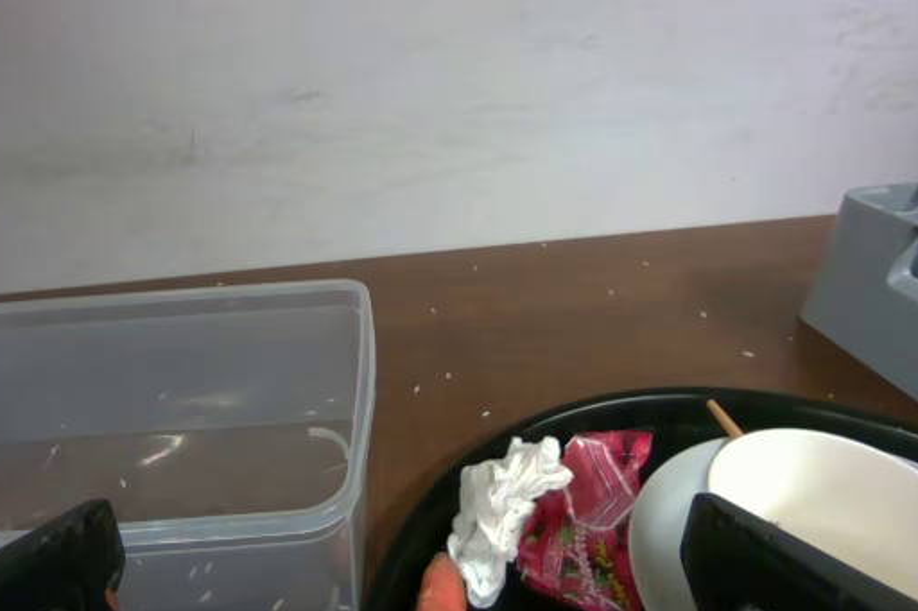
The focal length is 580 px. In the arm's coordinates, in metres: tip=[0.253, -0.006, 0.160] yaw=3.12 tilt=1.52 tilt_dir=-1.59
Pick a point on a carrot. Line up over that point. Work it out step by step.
Carrot: at (441, 606)
Where the gripper would land: below the picture
Error right in the picture ~ 0.007 m
Error up in the picture ~ 0.090 m
Picture right, in the arm's axes = (cos(yaw), sin(yaw)) = (cos(3.12), sin(3.12)) = (-1.000, 0.022)
Picture up, in the arm's axes = (-sin(yaw), cos(yaw)) = (-0.022, -1.000)
Move = error right * picture right + error up * picture up = 0.007 * (-1.000, 0.022) + 0.090 * (-0.022, -1.000) = (-0.009, -0.090) m
Goal = tip + move = (0.253, -0.006) + (-0.009, -0.090) = (0.244, -0.096) m
Length of the move = sqrt((-0.009)**2 + (-0.090)**2) = 0.090 m
Lined up before moving (within 0.02 m)? 0.090 >= 0.02, so no
